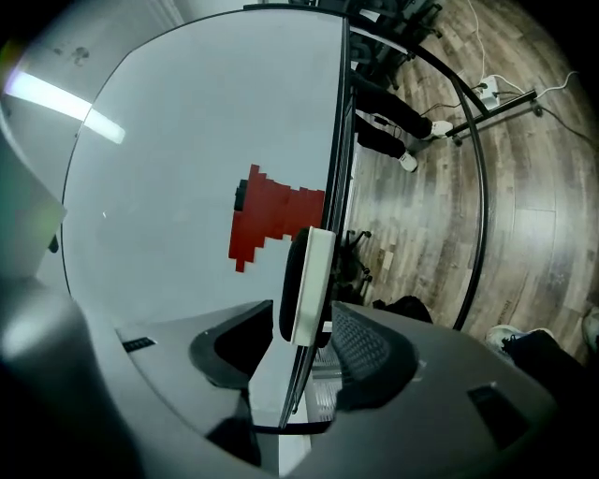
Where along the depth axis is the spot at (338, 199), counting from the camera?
I'd say 13.8 centimetres.
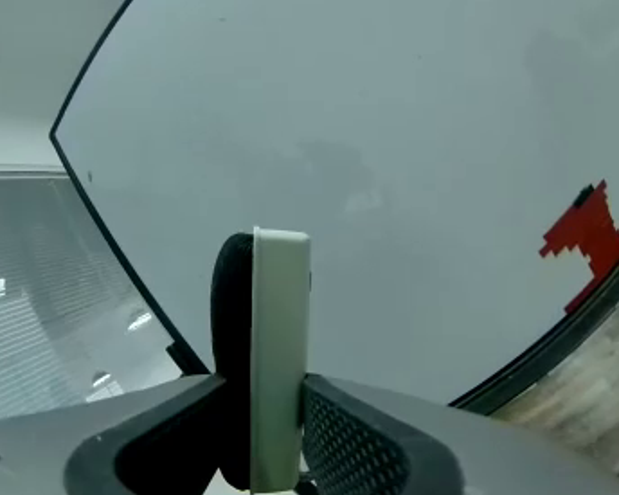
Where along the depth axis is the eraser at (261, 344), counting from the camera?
I'd say 10.0 centimetres.
